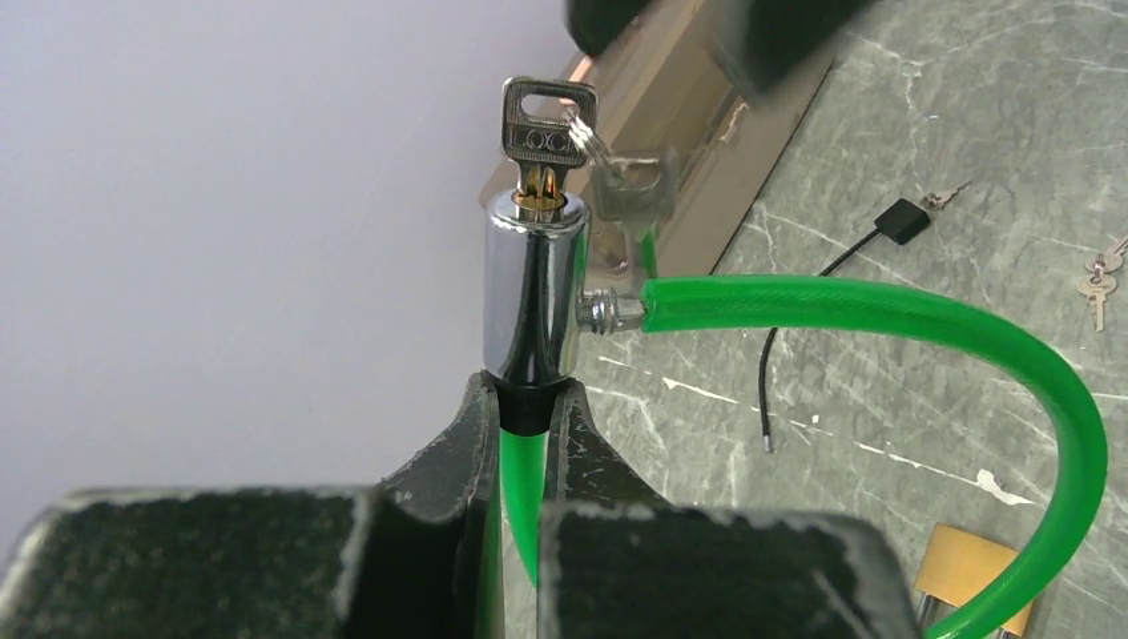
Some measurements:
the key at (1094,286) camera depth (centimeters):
39.3
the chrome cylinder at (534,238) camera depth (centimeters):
11.0
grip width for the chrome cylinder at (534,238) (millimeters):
20
